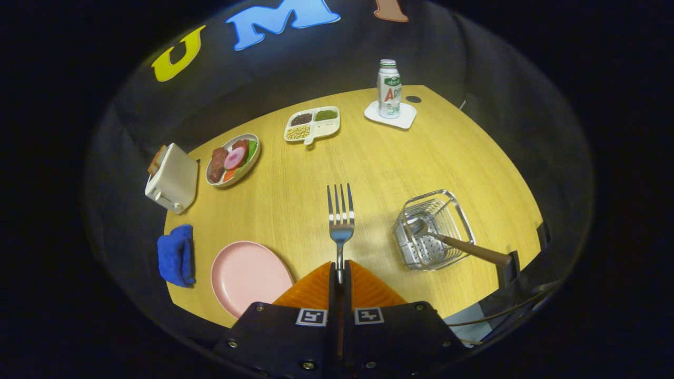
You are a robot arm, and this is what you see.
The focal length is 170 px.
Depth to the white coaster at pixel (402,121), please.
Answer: 405 millimetres
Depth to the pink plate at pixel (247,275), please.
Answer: 267 millimetres
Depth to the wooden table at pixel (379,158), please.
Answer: 361 millimetres
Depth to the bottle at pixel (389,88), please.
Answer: 329 millimetres
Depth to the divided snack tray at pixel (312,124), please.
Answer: 449 millimetres
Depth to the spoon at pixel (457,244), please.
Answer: 159 millimetres
